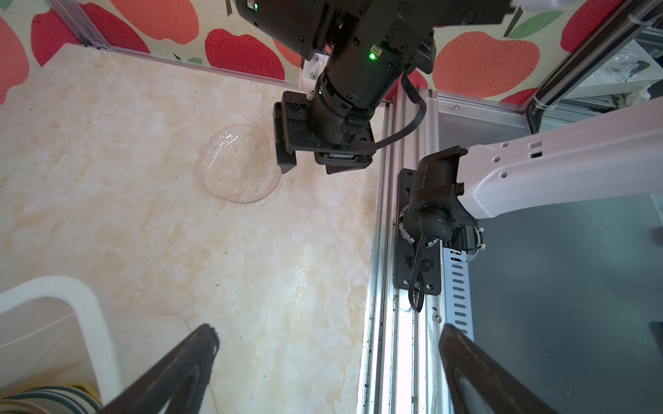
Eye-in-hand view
- Tell me the distance from the viewpoint to the spot at pixel <136, 367>.
A) 29.5 cm
B) 8.4 cm
C) 15.7 cm
- A) 29.5 cm
- Report the depth value at the spot at pixel <372, 20>.
A) 3.8 cm
B) 5.9 cm
C) 13.7 cm
D) 9.0 cm
- C) 13.7 cm
- In this image, which is closer: the spot at pixel <300, 113> or the spot at pixel <428, 268>?
A) the spot at pixel <428, 268>
B) the spot at pixel <300, 113>
- B) the spot at pixel <300, 113>
- Range to the spot at pixel <328, 279>?
A) 17.6 cm
B) 24.9 cm
C) 35.2 cm
D) 12.5 cm
- C) 35.2 cm
- If I'm looking through this camera, how far away is the spot at pixel <533, 335>?
A) 17.3 cm
B) 34.0 cm
- B) 34.0 cm
- Camera-to-spot at pixel <548, 398> range?
A) 20.3 cm
B) 31.1 cm
C) 13.3 cm
D) 47.5 cm
- B) 31.1 cm
- Please determine how far apart the spot at pixel <428, 268> and the spot at pixel <548, 398> are.
A) 38.9 cm
B) 21.3 cm
C) 71.1 cm
D) 11.6 cm
- B) 21.3 cm
